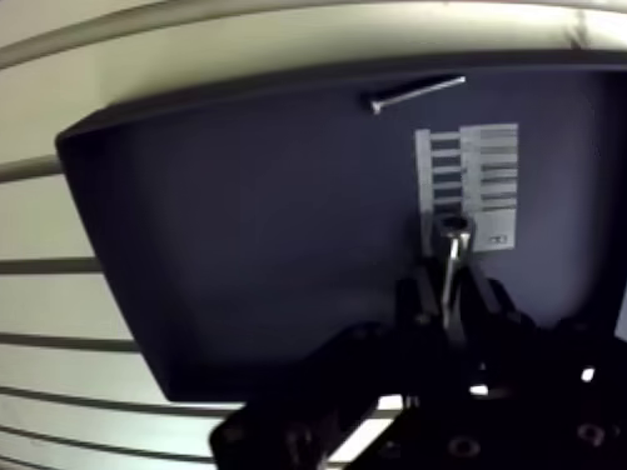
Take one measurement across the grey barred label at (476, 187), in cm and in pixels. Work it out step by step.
Real span ≈ 3.5 cm
Edges: (420, 190), (516, 186)
Span in pixels = √((516 − 420)² + (190 − 186)²) = 96 px
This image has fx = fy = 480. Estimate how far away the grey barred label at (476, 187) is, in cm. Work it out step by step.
Distance from the camera = focal length × real span ÷ span in pixels = 480 × 3.5 ÷ 96 = 17.5 cm
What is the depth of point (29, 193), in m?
0.175
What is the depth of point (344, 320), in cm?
19.8
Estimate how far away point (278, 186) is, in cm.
16.8
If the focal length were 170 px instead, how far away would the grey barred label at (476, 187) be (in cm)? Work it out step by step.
Distance from the camera = focal length × real span ÷ span in pixels = 170 × 3.5 ÷ 96 = 6.2 cm
